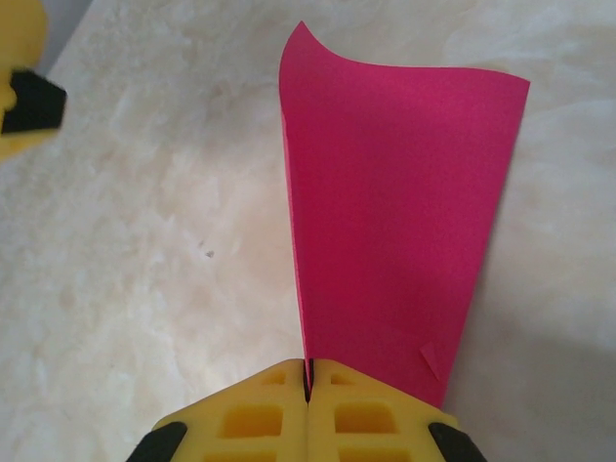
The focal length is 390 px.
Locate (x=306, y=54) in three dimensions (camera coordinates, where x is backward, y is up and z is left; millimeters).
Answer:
(-198, 91, 1)

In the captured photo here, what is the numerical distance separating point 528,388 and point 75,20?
621 millimetres

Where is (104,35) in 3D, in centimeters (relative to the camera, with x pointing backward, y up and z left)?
(-40.3, 20.6, 21.5)

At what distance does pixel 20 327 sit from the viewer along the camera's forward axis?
273mm

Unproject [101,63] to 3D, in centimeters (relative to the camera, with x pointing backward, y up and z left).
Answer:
(-37.9, 16.5, 20.5)

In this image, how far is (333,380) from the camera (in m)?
0.08

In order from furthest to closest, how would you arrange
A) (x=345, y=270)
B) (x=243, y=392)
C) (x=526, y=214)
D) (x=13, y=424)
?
(x=13, y=424), (x=345, y=270), (x=526, y=214), (x=243, y=392)

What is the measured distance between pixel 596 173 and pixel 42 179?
41.1 centimetres

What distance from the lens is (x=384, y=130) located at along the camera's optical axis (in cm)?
15.2

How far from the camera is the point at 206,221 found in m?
0.20

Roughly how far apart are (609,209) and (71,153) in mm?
378

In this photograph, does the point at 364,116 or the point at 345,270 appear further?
the point at 364,116

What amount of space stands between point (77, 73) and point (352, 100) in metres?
0.38

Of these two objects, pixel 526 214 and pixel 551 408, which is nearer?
pixel 551 408

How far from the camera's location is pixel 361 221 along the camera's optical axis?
14.2 centimetres

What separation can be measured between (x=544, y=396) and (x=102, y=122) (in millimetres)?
352

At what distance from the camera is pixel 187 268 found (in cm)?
19.5

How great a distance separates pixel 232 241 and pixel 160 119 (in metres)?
0.14

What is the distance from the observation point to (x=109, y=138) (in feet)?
1.00

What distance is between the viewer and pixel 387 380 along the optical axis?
0.384 ft

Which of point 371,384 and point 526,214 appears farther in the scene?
point 526,214

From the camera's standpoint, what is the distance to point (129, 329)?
0.666 ft

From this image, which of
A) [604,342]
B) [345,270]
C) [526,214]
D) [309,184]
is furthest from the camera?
[309,184]
